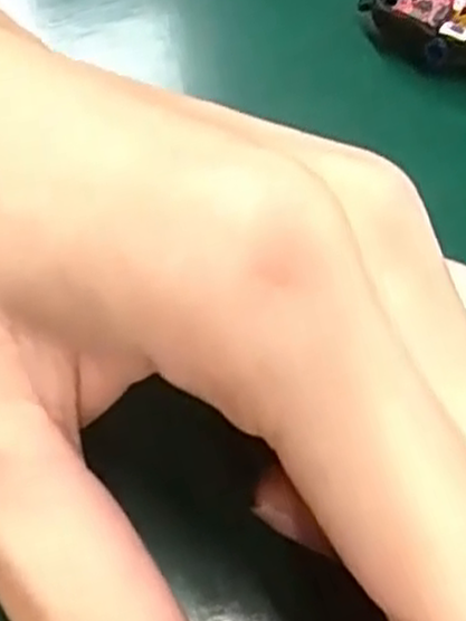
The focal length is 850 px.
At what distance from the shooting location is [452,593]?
3.82 inches

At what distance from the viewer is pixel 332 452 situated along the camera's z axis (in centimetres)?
9.6

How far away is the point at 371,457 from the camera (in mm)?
94

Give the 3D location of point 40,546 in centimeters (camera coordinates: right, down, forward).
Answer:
(-2.5, 3.0, 10.8)

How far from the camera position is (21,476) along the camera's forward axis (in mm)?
110

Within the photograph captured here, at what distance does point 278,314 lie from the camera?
93mm

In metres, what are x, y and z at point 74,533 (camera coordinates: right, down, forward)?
(-0.021, 0.029, 0.110)

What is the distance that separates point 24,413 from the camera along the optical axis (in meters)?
0.11

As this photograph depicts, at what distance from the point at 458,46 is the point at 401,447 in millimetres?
137

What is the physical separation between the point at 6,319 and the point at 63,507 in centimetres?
2.6

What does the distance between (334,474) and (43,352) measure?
0.142ft

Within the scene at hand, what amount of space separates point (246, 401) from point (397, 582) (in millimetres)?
26

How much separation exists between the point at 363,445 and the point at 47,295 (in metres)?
0.04

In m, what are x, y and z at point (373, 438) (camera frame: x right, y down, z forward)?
(0.015, 0.014, 0.094)

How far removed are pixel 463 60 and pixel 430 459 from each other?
0.14m

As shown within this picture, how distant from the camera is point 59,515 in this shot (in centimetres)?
11.0

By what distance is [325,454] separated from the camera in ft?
0.32

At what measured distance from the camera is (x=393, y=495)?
0.10m
